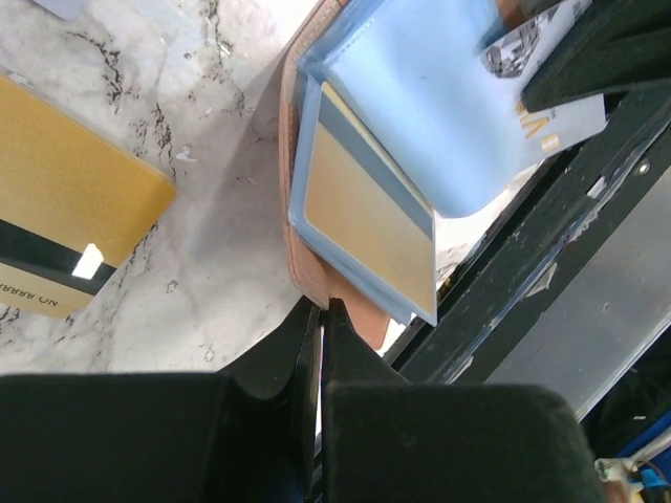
Straight-line distance, the silvery-grey printed card at pixel (575, 122) to the spot at pixel (581, 400): 56.2 cm.
A straight line from the spot at pixel (536, 282) to the spot at pixel (344, 186) would be 25.0 cm long.
Relative to the camera, the spot at pixel (212, 210) sits at a depth of 15.0 cm.
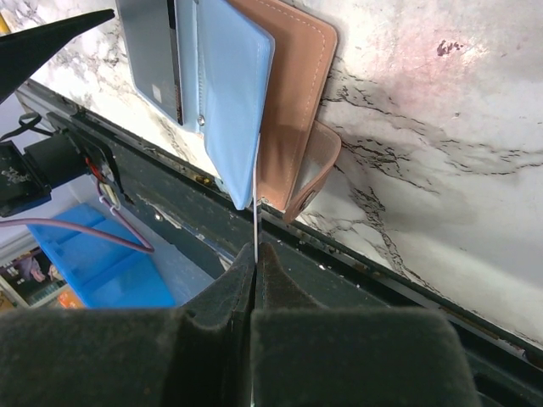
Straight-line distance, the card holder at pixel (298, 93) to the thin light blue sheet at pixel (233, 93): 3.0 cm.
A straight line from the spot at pixel (443, 192) to the spot at pixel (501, 165) would be 2.3 cm long.
Relative to the camera, the thin light blue sheet at pixel (233, 93) sits at a depth of 15.0 cm.
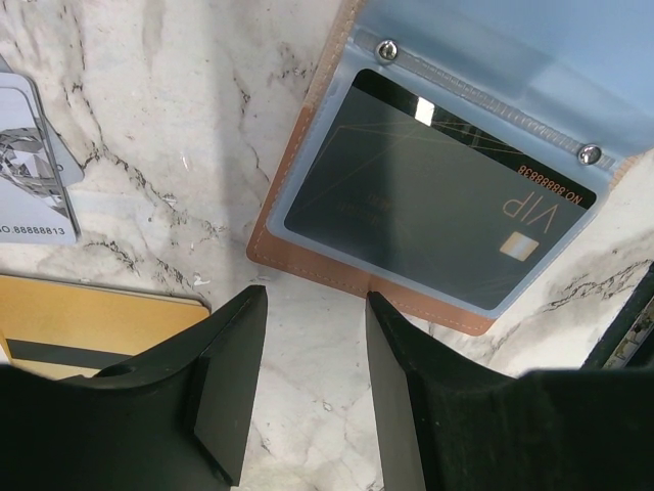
Straight-line distance, the table at pixel (184, 123) to the spot at pixel (77, 347): 11.7 cm.
A straight line from the silvery card at pixel (36, 193) to the spot at pixel (34, 285) would be 4.4 cm long.
Relative to the camera, the gold card at pixel (92, 326) sits at a depth of 16.7 cm.
